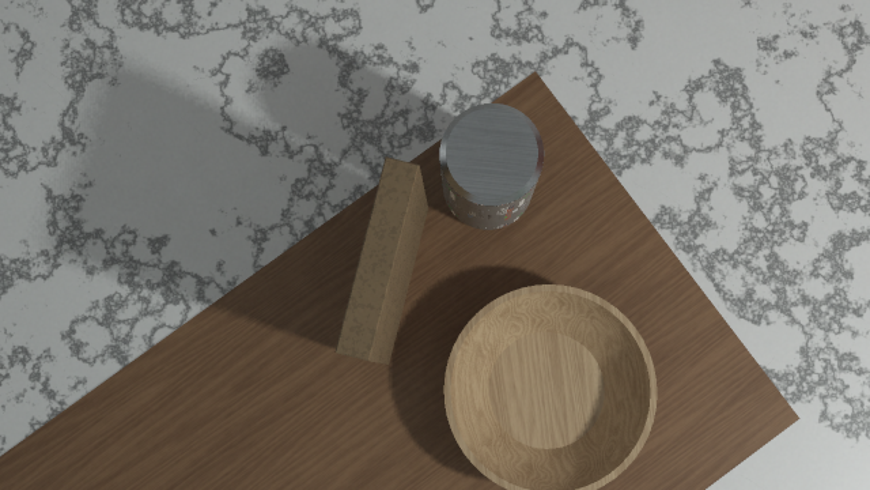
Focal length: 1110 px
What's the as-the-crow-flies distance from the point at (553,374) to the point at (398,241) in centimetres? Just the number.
20.9
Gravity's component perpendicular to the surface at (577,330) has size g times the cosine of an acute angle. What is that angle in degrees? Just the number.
47
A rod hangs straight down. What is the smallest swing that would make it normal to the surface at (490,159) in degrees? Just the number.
0
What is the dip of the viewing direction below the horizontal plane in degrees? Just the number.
83
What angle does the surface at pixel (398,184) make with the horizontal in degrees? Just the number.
0
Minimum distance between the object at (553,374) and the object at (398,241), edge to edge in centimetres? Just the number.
4.1
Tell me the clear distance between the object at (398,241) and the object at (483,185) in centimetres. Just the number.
1.4
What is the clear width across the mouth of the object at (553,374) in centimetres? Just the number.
13.7
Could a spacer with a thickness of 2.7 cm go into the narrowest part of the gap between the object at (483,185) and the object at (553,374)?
Yes.
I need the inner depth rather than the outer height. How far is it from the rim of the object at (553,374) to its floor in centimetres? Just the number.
3.5
